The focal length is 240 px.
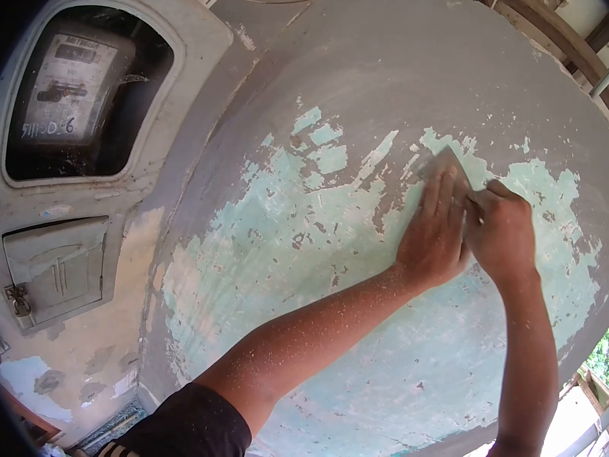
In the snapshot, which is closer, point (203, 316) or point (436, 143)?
point (436, 143)

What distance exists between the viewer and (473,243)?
0.221 metres

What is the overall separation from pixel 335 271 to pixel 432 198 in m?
0.196

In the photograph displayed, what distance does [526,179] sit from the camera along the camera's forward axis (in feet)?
0.818

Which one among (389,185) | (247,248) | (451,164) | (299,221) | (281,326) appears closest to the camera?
(281,326)

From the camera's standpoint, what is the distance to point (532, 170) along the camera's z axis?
239 mm

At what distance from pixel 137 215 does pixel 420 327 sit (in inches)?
23.75

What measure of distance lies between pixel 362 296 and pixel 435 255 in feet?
0.374

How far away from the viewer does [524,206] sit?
0.164 meters

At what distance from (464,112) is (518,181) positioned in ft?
0.473

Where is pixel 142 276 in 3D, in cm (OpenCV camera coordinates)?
(-48.2, 13.7, 56.3)

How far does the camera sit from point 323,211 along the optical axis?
1.277 feet

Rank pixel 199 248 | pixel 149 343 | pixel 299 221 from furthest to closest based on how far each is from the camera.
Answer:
pixel 149 343, pixel 199 248, pixel 299 221

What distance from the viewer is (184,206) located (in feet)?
1.697

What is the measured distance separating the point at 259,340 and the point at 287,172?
28.1cm

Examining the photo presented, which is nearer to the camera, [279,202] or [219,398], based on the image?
[219,398]

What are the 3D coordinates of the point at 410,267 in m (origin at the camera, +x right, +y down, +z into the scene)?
(0.145, 0.054, 0.297)

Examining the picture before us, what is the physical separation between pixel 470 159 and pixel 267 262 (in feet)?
1.318

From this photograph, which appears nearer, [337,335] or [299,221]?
[337,335]

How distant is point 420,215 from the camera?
0.303m

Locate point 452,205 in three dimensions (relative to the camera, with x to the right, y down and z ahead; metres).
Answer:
(0.198, -0.032, 0.271)

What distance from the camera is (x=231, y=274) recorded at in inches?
19.02

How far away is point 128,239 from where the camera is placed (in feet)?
1.423
